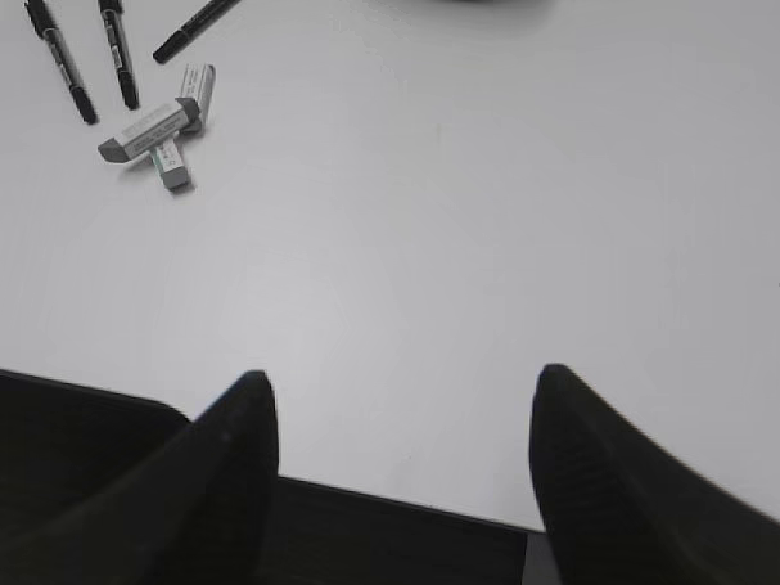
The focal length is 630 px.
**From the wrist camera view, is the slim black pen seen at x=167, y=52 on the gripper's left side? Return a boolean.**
true

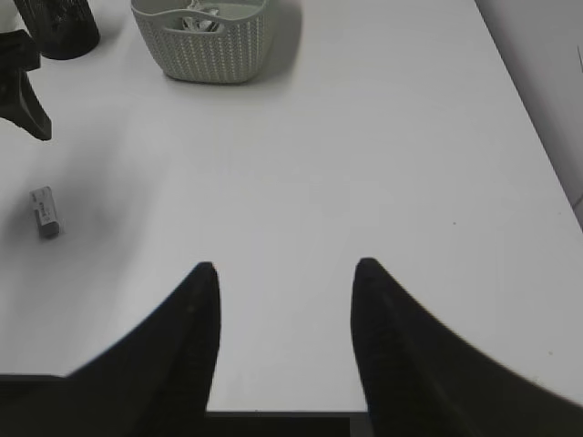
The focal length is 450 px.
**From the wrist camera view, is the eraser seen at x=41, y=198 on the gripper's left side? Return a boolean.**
true

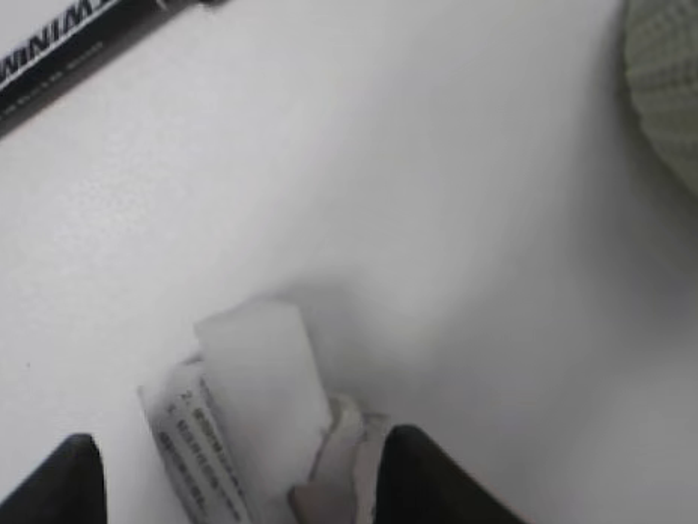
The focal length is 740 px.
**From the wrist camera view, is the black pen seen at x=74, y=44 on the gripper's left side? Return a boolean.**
true

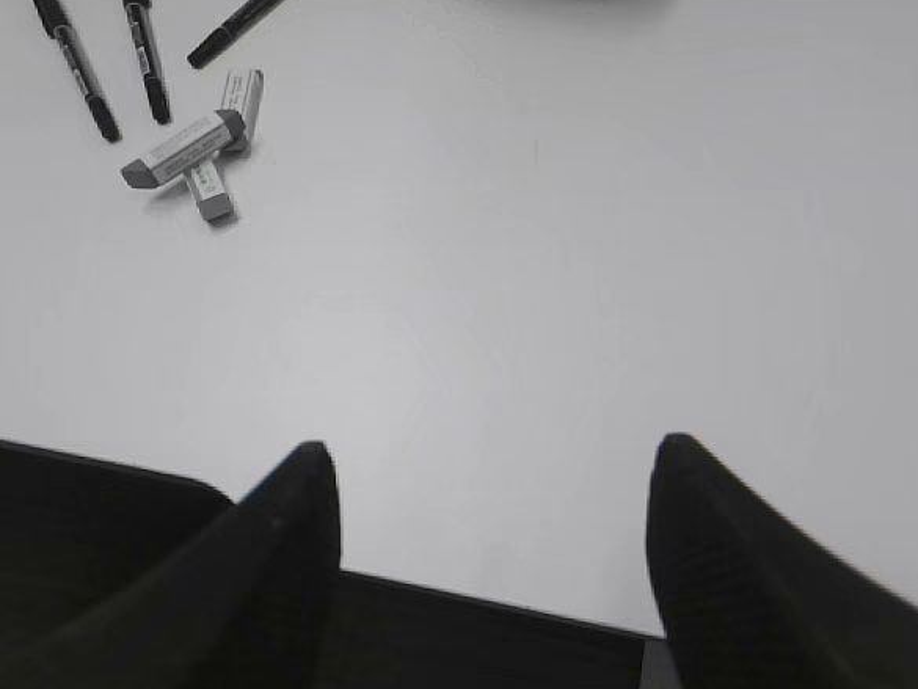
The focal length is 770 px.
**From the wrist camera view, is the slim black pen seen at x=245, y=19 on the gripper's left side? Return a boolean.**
true

